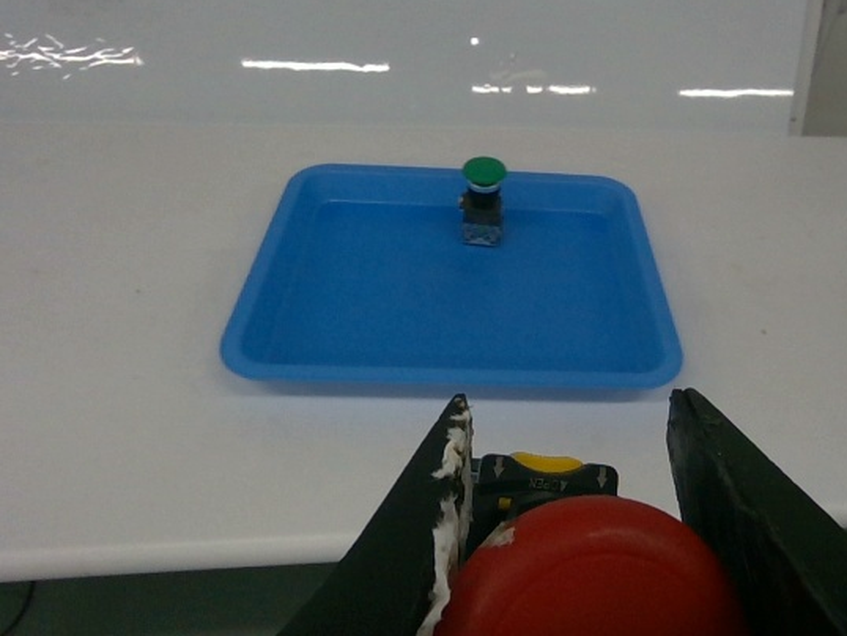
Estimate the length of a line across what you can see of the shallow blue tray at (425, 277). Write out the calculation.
Physical size ≈ 33.0 cm
Endpoints: (248, 272), (662, 285)
Size in the image = √((662 - 248)² + (285 - 272)²) = 414 px
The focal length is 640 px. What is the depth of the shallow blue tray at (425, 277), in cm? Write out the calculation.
Distance = focal length · physical size / size in the image = 640 · 33.0 / 414 = 51.0 cm
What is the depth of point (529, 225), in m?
0.61
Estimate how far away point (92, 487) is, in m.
0.40
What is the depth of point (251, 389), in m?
0.45
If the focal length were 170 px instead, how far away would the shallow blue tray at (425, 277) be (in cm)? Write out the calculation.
Distance = focal length · physical size / size in the image = 170 · 33.0 / 414 = 13.6 cm
